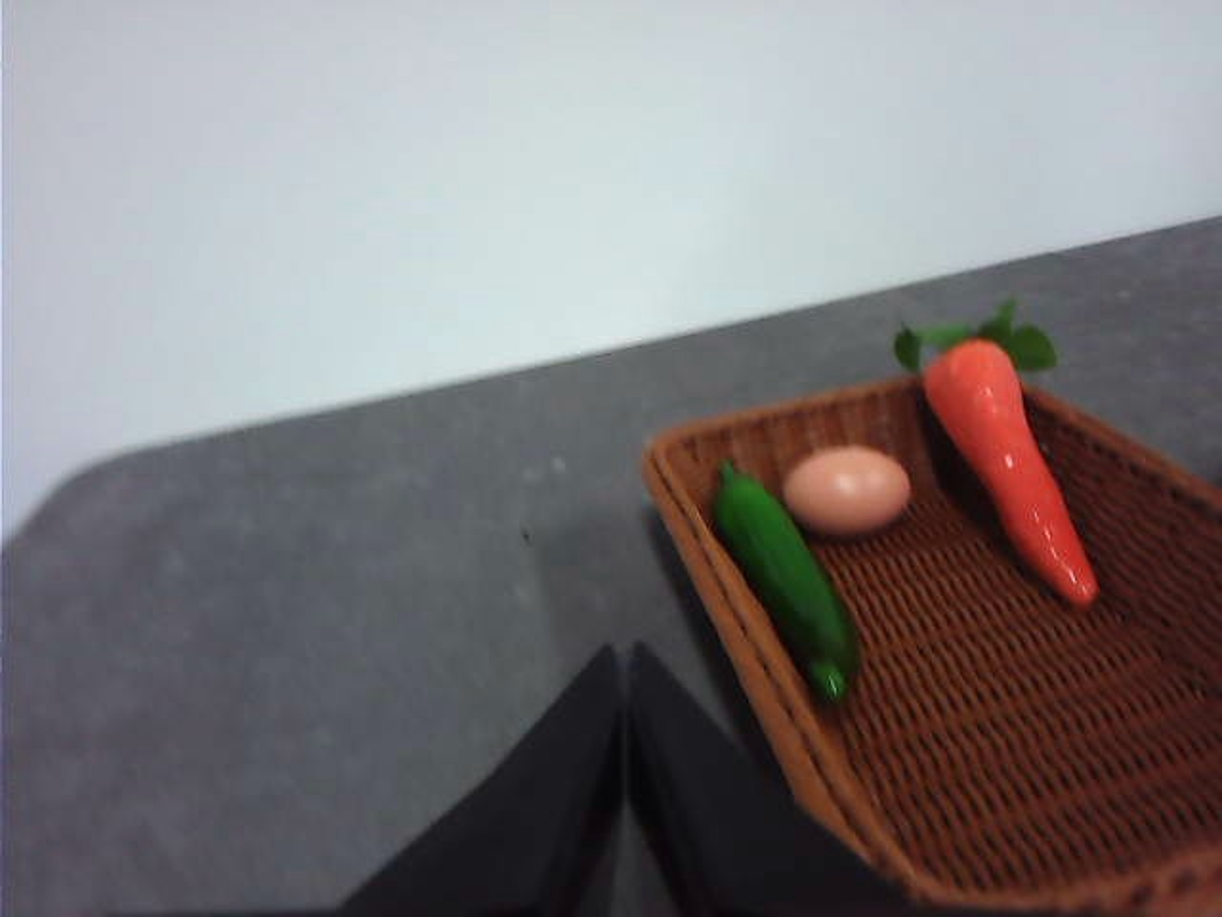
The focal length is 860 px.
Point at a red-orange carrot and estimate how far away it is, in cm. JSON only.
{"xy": [1007, 463], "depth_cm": 38.9}
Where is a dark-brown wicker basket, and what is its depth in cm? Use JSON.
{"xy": [1011, 763], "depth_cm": 29.4}
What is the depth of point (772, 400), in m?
0.615
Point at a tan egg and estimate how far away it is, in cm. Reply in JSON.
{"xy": [848, 490], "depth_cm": 40.2}
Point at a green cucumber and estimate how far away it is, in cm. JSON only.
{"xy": [783, 574], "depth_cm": 36.0}
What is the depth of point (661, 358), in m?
0.727
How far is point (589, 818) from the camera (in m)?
0.090
